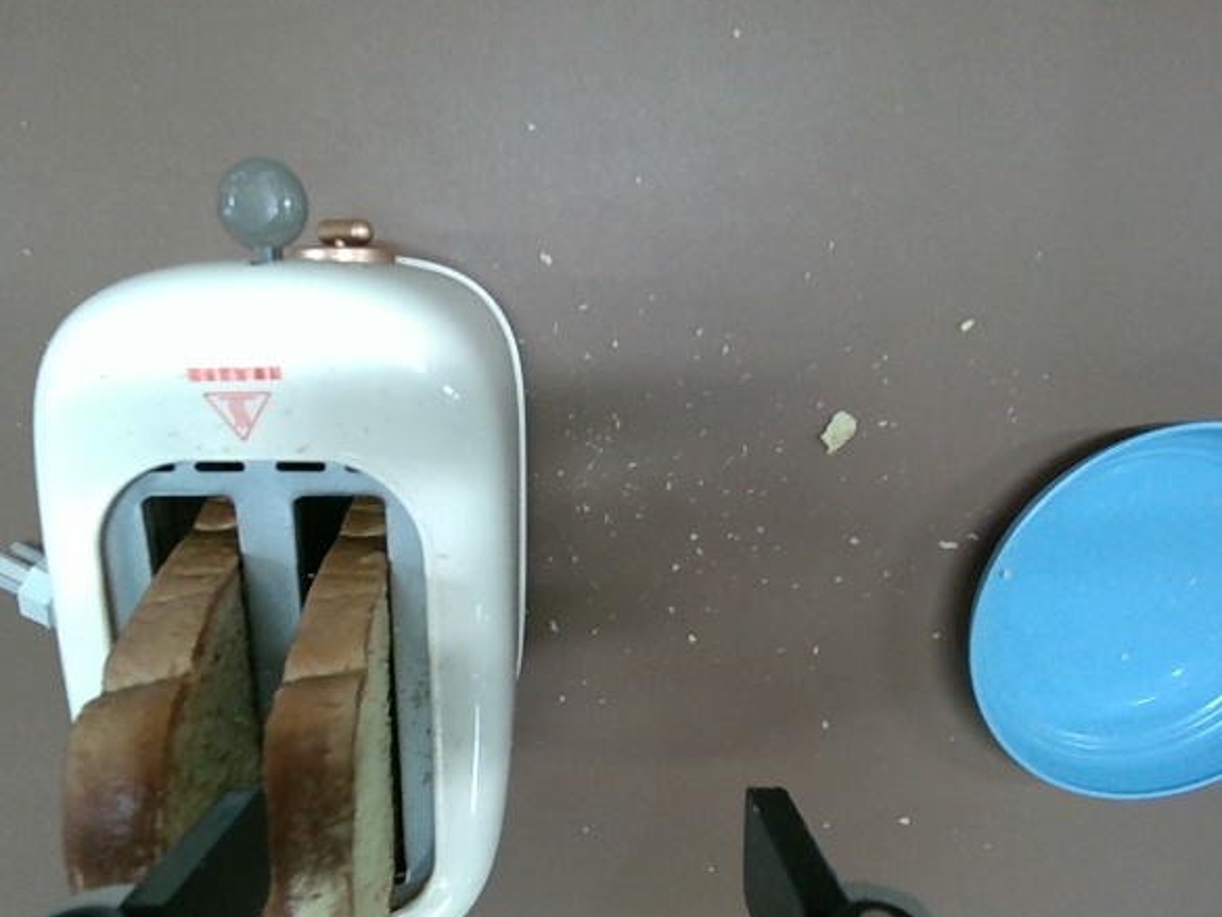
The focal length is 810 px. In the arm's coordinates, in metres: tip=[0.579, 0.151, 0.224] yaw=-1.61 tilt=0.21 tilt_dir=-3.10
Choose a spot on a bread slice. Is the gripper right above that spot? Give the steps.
Bread slice: at (327, 731)
Spot straight below the gripper: (520, 612)
Error right in the image ≈ -0.037 m
Error up in the image ≈ 0.012 m (measured parallel to the ground, though from here the point appears below the landing spot)
Image right, in the arm's axes = (cos(yaw), sin(yaw)) = (cos(-1.61), sin(-1.61)) = (-0.039, -0.999)
Image up, in the arm's axes = (-sin(yaw), cos(yaw)) = (0.999, -0.039)
Move = error right × image right + error up × image up = -0.037 × (-0.039, -0.999) + 0.012 × (0.999, -0.039) = (0.013, 0.036) m
New position = tip + move = (0.579, 0.151) + (0.013, 0.036) = (0.592, 0.187) m
Length of the move = √(0.013² + 0.036²) = 0.038 m
Lined up (within 0.02 m)? 0.038 ≥ 0.02, so no
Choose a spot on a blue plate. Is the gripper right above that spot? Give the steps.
Blue plate: at (1099, 604)
Spot straight below the gripper: (520, 612)
Error right in the image ≈ 0.286 m
Error up in the image ≈ -0.066 m
Image right, in the arm's axes = (cos(yaw), sin(yaw)) = (cos(-1.61), sin(-1.61)) = (-0.039, -0.999)
Image up, in the arm's axes = (-sin(yaw), cos(yaw)) = (0.999, -0.039)
Move = error right × image right + error up × image up = 0.286 × (-0.039, -0.999) + (-0.066) × (0.999, -0.039) = (-0.077, -0.283) m
New position = tip + move = (0.579, 0.151) + (-0.077, -0.283) = (0.502, -0.132) m
Length of the move = √((-0.077)² + (-0.283)²) = 0.293 m
Lined up (within 0.02 m)? 0.293 ≥ 0.02, so no
